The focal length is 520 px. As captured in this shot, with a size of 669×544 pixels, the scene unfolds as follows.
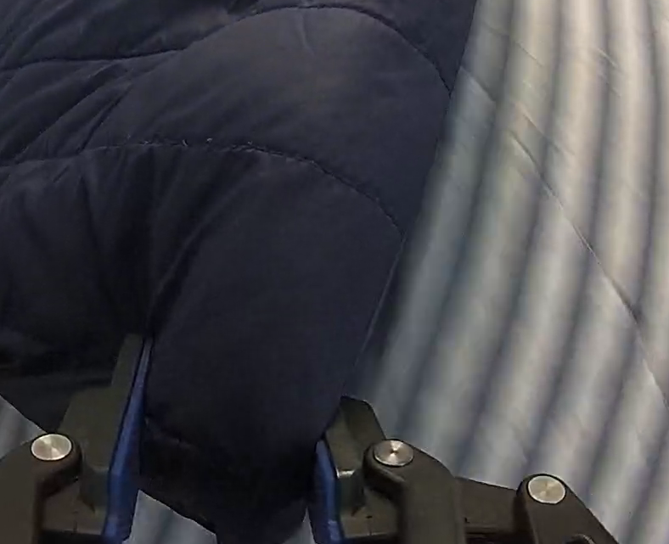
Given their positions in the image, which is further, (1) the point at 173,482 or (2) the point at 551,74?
(2) the point at 551,74

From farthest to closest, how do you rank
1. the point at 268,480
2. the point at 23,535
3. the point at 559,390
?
the point at 559,390 → the point at 268,480 → the point at 23,535

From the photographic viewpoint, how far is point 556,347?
0.484 ft

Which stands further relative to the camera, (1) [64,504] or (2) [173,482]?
(2) [173,482]

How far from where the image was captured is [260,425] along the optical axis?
9.7 cm

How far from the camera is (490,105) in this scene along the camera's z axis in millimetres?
180

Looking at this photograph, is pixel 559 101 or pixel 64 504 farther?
pixel 559 101

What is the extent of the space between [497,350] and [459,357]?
0.012m

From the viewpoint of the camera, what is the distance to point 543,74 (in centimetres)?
17.8

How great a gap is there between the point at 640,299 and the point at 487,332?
0.051 meters

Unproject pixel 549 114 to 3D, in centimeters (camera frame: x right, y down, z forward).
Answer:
(7.9, -5.3, 17.2)

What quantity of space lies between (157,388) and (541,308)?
0.112 m

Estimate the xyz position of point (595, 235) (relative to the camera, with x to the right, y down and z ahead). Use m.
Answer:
(0.085, -0.009, 0.154)

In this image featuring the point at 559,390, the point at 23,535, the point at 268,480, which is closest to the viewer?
the point at 23,535

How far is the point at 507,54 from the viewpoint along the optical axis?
18.5 centimetres

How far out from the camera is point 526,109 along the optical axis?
17.5cm

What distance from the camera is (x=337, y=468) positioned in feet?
0.276

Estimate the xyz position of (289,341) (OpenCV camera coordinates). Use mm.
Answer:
(-8, 13, 100)

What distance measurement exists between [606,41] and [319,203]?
5.99 inches

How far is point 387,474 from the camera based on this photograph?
3.15 inches

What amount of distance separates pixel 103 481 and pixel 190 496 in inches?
1.58

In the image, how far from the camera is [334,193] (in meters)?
0.105

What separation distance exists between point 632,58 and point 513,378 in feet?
0.417
